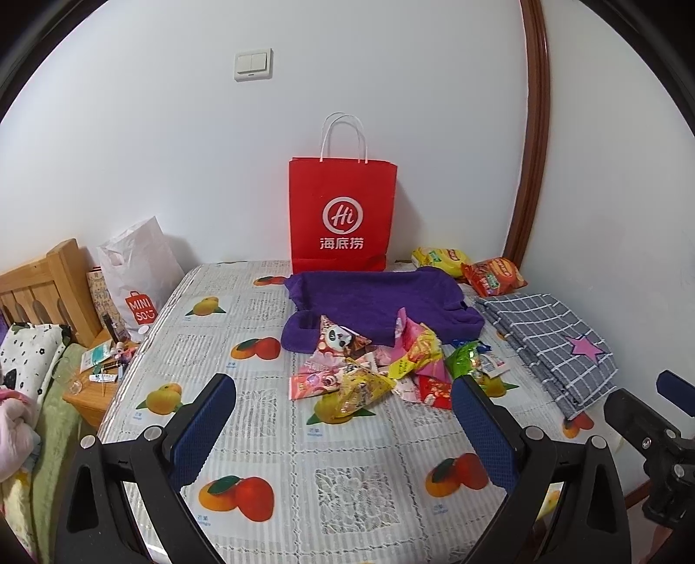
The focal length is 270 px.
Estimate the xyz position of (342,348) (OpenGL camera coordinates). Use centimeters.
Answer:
(-0.1, -6.5, -36.3)

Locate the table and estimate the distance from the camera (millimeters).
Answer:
(269,469), 242 millimeters

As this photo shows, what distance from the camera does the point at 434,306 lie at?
0.532 meters

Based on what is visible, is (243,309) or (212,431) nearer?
(212,431)

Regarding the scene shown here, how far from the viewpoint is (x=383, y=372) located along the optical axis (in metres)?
0.357

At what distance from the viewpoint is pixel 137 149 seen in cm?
45.7

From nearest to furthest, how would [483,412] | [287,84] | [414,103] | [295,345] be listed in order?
1. [483,412]
2. [295,345]
3. [287,84]
4. [414,103]

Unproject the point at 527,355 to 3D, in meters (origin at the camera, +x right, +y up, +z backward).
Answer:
(0.334, -0.099, -0.395)

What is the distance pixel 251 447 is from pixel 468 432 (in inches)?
10.29

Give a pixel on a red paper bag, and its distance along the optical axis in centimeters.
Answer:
(343, 213), 54.7 centimeters

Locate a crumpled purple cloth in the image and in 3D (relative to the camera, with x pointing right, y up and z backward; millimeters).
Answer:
(378, 300), at (72, 2, -548)

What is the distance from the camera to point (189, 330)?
1.420 feet

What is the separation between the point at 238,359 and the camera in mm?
387

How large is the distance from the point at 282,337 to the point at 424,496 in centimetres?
31.0

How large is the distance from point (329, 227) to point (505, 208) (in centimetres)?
58.7

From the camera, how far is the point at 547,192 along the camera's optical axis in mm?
585

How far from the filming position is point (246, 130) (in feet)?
1.656

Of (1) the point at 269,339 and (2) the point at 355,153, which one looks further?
(2) the point at 355,153

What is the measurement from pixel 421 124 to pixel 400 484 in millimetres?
730

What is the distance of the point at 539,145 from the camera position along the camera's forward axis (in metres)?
0.543
